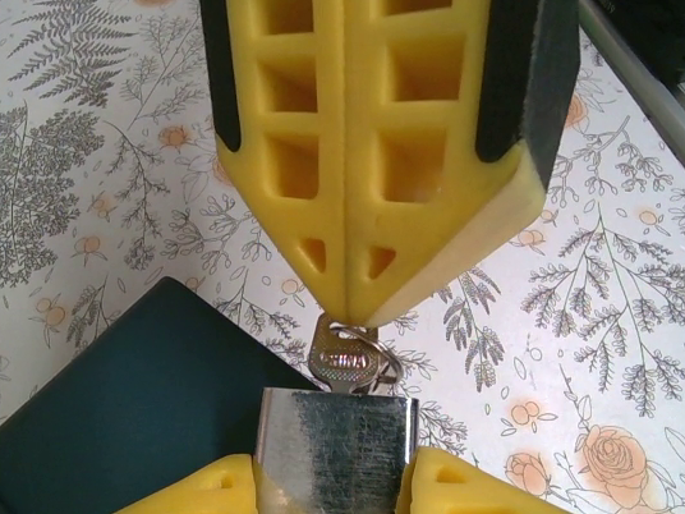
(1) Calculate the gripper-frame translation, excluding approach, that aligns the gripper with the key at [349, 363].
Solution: Right by 0.3 centimeters / up by 1.9 centimeters
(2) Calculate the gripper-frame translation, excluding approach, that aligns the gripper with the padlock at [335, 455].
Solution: Right by 0.0 centimeters / up by 1.1 centimeters
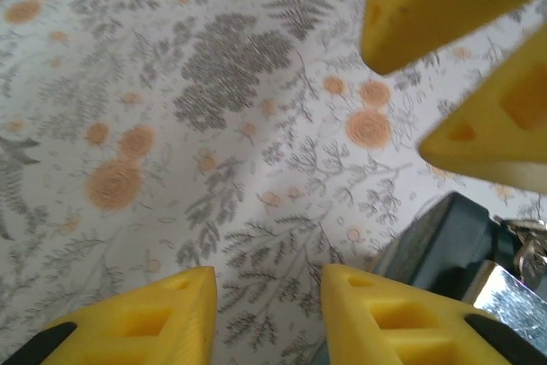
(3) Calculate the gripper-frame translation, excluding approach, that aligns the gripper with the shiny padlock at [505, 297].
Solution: Right by 7.5 centimeters / down by 1.8 centimeters
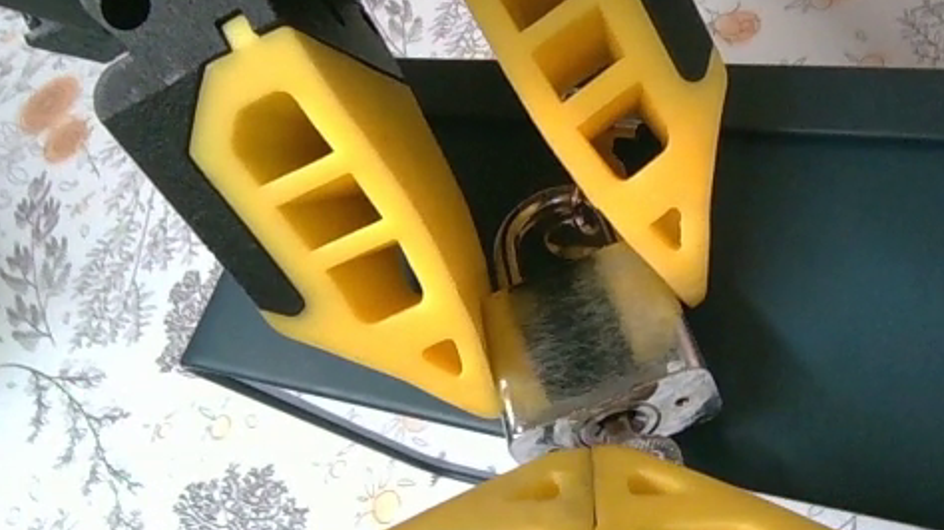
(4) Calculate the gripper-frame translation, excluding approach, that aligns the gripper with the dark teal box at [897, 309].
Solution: Right by 4.6 centimeters / up by 0.6 centimeters
